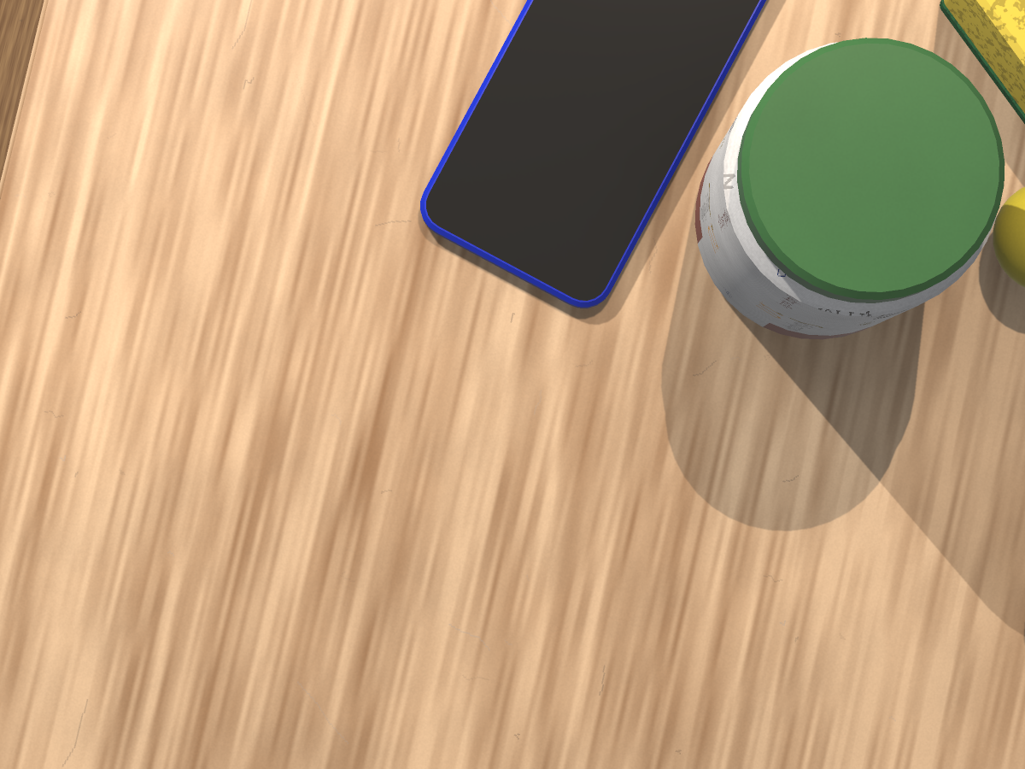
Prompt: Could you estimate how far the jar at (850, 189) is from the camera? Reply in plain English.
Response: I'd say 0.594 meters.

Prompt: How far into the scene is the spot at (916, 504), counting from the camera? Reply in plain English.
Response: Looks like 0.709 meters.

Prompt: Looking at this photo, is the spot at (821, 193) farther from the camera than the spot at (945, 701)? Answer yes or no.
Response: No.

